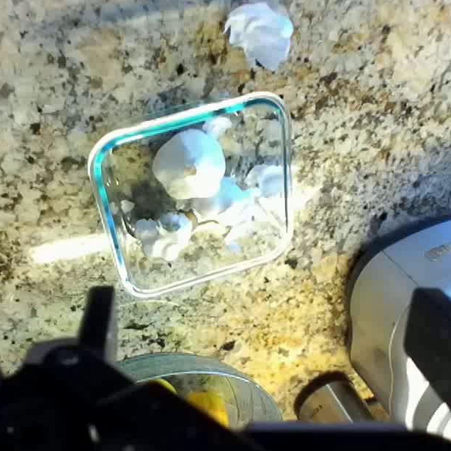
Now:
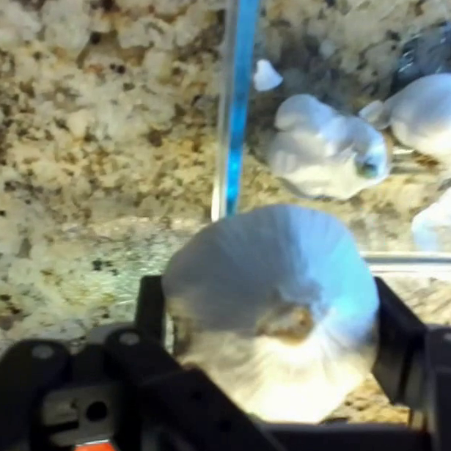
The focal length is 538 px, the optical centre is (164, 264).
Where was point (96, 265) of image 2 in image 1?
[72, 309]
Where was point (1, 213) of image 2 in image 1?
[17, 300]
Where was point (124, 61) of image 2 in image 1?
[59, 217]
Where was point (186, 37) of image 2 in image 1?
[85, 198]
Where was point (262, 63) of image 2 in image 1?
[123, 201]
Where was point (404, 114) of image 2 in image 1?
[195, 204]
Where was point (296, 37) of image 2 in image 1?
[136, 183]
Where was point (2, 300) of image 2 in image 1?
[28, 341]
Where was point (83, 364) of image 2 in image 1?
on the gripper
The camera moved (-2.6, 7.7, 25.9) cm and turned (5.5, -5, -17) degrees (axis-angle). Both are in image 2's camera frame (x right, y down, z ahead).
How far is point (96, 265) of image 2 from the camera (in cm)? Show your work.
In image 1: (72, 309)
Lens distortion: small
Corrected for the turn = (72, 309) rotated by (-5.5, 5, 17) degrees = (102, 338)
Shift in y = 338 − 265 = 73 px
Pixels from centre = 338 − 264 = 74 px
Depth = (focal length × move down − pixels from centre × move ahead) / shift = (538 × 7.7 − 74 × 25.9) / 73 = (4142.6 − 1916.6) / 73 = 2226 / 73 = 30.5 cm
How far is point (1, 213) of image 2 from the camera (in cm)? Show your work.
In image 1: (17, 300)
Lens distortion: small
Corrected for the turn = (17, 300) rotated by (-5.5, 5, 17) degrees = (53, 313)
Shift in y = 313 − 213 = 100 px
Pixels from centre = 313 − 264 = 49 px
Depth = (focal length × move down − pixels from centre × move ahead) / shift = (538 × 7.7 − 49 × 25.9) / 100 = (4142.6 − 1269.1) / 100 = 2873.5 / 100 = 28.7 cm
